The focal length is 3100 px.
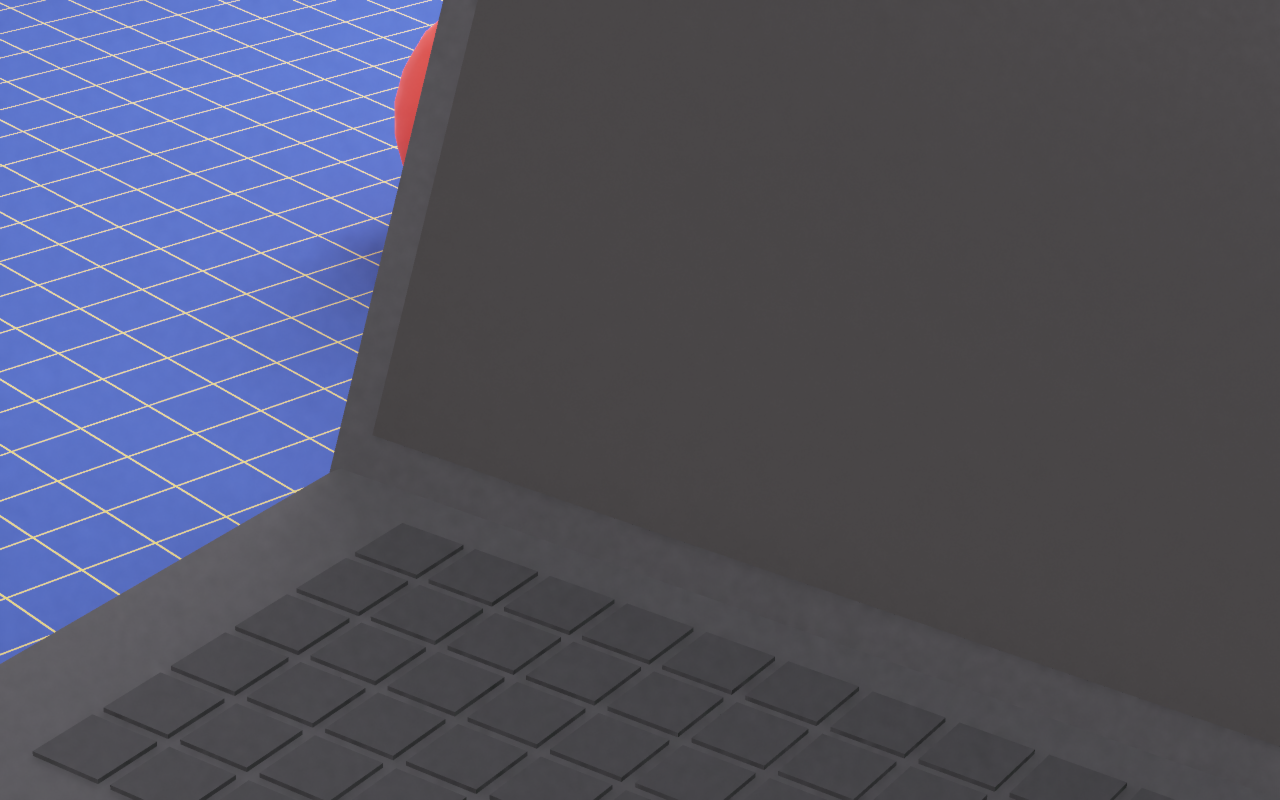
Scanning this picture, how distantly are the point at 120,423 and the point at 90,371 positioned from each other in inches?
1.17

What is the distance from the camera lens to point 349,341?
2.509ft

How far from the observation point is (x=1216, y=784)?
1.883 ft

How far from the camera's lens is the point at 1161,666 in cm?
58.2

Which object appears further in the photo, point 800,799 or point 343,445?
point 343,445

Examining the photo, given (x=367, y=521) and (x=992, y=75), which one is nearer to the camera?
(x=992, y=75)

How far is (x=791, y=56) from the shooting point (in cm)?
62.4

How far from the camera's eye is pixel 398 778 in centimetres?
56.5

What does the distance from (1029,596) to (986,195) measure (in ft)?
0.26

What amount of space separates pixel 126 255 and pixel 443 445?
0.18 m

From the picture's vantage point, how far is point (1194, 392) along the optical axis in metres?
0.58

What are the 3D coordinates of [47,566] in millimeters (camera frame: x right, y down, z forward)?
(-126, 35, 658)

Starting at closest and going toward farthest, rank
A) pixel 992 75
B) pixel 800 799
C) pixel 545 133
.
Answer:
pixel 800 799 < pixel 992 75 < pixel 545 133

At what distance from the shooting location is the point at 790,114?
62.4 centimetres

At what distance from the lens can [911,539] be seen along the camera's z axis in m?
0.61

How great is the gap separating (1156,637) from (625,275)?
0.446 ft

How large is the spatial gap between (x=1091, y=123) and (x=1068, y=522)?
0.08 m

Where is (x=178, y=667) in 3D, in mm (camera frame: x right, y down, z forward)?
(-89, 52, 598)

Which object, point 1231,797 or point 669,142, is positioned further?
point 669,142

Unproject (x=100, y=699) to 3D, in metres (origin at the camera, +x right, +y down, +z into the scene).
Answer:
(-0.102, 0.057, 0.588)

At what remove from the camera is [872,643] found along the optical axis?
0.61 metres

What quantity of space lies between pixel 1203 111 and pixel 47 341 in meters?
0.31

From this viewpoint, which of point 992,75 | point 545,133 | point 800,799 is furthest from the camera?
point 545,133
